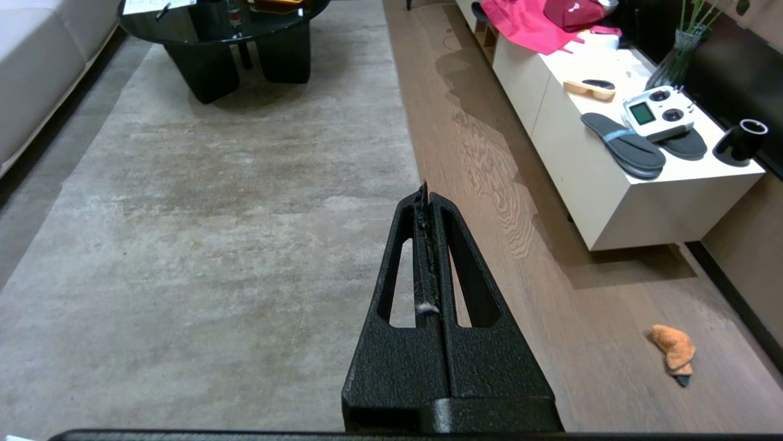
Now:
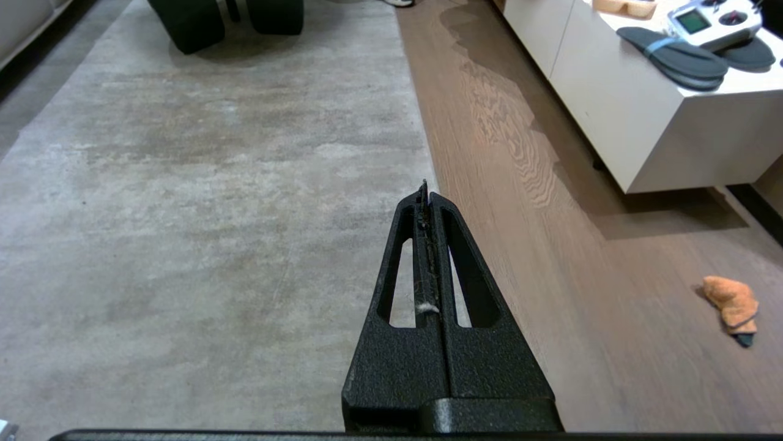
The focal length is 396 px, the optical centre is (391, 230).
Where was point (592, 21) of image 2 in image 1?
[563, 100]
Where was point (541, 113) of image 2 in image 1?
[524, 165]
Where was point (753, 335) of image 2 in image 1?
[690, 377]
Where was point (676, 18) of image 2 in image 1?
[630, 108]
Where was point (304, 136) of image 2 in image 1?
[314, 188]
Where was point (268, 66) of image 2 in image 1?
[280, 116]
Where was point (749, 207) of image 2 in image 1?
[699, 259]
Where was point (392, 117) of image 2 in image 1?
[391, 170]
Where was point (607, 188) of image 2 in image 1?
[577, 240]
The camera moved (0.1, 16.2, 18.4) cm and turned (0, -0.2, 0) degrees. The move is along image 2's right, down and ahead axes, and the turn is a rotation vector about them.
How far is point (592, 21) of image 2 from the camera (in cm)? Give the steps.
Match in image 1: (563, 100)
Lens distortion: small
With the camera's turn undone = (563, 100) rotated by (0, 0.2, 0) degrees = (565, 100)
Disparity in y = 100 - 21 = 79 px
Pixels from centre = 100 - 230 = -130 px
Depth = (focal length * move down - pixels from centre * move ahead) / disparity = (396 * 16.2 - (-130) * 18.4) / 79 = (6415.2 - (-2392)) / 79 = 8807.2 / 79 = 111.5 cm
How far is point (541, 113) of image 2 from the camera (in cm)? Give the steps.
Match in image 1: (524, 165)
Lens distortion: small
With the camera's turn undone = (524, 165) rotated by (0, 0.2, 0) degrees = (526, 165)
Disparity in y = 165 - 113 = 52 px
Pixels from centre = 165 - 230 = -65 px
Depth = (focal length * move down - pixels from centre * move ahead) / disparity = (396 * 16.2 - (-65) * 18.4) / 52 = (6415.2 - (-1196)) / 52 = 7611.2 / 52 = 146.4 cm
